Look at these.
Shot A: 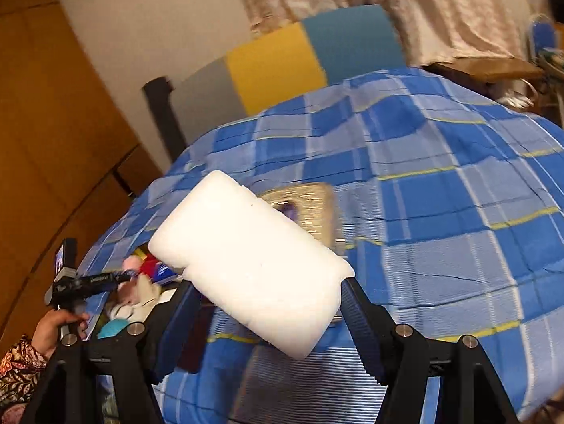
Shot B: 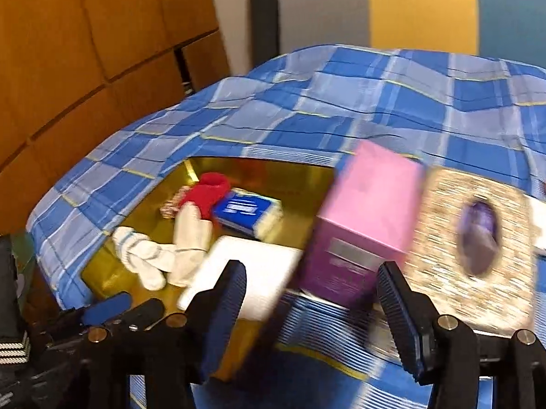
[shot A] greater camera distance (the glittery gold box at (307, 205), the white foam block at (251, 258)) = glittery gold box
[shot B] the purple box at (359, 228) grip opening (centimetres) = 6.5
